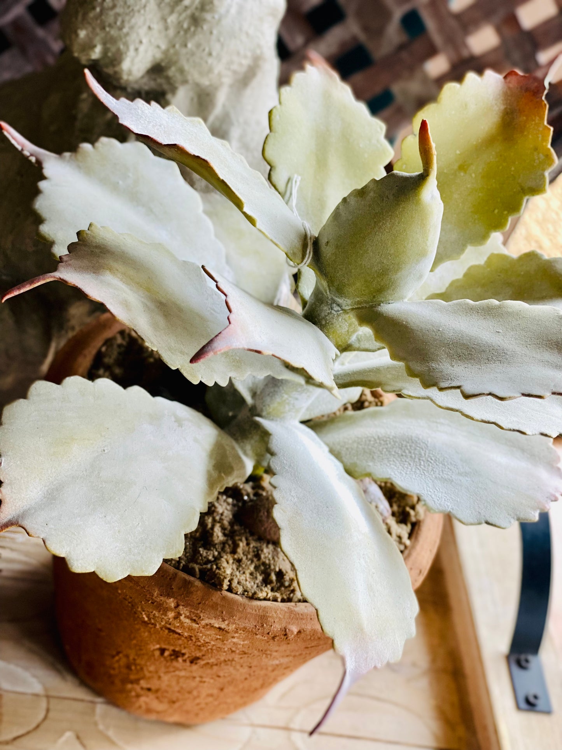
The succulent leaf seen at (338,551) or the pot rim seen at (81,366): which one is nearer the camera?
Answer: the succulent leaf
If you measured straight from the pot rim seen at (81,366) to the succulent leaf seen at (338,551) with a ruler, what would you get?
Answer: 5 in
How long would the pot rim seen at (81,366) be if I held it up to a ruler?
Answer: 6 in
